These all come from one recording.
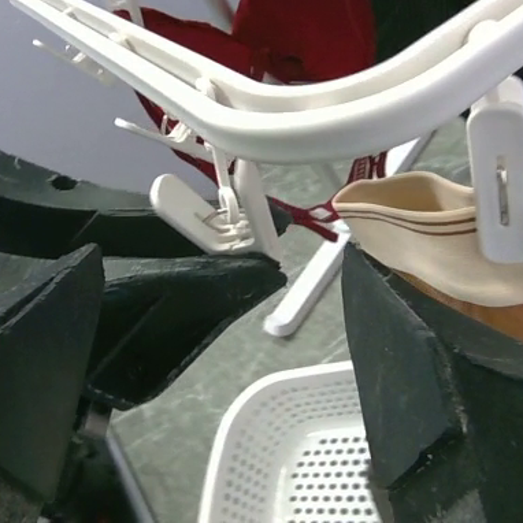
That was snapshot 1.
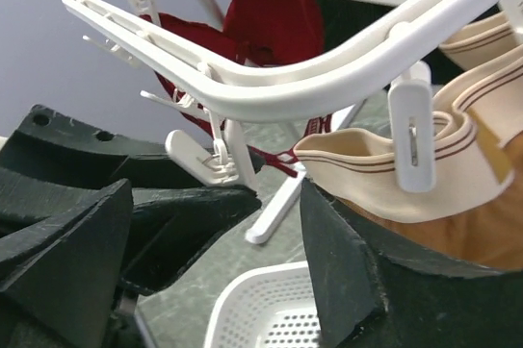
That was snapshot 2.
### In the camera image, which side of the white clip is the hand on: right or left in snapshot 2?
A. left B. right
A. left

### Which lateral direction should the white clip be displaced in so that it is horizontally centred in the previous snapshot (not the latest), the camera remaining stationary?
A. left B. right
A. left

